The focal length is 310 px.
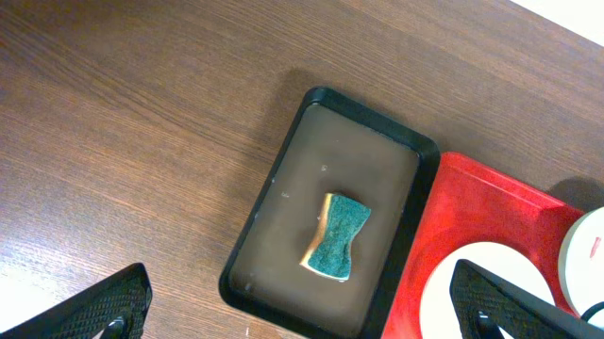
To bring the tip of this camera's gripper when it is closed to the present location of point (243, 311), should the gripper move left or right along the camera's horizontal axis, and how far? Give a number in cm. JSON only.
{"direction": "left", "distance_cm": 6.0}

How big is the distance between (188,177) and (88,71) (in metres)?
0.18

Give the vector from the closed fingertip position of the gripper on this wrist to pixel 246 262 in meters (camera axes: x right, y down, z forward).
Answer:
(-0.064, 0.073, 0.260)

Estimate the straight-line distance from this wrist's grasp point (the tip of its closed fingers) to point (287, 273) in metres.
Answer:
0.28

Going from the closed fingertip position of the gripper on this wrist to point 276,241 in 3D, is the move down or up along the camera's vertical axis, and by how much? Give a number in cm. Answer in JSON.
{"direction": "down", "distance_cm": 5.2}

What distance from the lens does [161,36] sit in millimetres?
390

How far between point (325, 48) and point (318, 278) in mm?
307

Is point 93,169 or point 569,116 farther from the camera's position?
point 569,116

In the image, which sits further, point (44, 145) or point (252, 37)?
point (252, 37)

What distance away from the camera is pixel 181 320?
335 millimetres

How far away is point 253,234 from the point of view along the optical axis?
1.188ft

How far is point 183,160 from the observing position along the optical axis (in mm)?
366

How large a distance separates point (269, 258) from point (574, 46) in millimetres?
610

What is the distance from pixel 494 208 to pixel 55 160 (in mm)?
560

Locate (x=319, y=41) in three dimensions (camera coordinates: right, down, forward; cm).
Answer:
(2.3, -18.0, 42.9)

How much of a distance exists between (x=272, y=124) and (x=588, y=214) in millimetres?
451

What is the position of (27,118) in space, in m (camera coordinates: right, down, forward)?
(-0.312, -0.059, 0.344)

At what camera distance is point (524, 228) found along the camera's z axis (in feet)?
1.42

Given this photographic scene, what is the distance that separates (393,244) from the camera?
38.6cm

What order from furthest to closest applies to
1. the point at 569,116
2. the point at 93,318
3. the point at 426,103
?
the point at 569,116
the point at 426,103
the point at 93,318

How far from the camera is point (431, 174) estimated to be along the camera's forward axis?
382 mm

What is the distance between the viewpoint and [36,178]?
0.33 metres

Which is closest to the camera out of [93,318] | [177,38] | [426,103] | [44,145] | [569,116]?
[93,318]

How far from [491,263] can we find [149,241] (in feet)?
1.42

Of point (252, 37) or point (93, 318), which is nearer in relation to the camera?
point (93, 318)

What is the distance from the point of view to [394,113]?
1.410ft

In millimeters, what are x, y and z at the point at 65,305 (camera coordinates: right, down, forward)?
(-53, 30, 67)
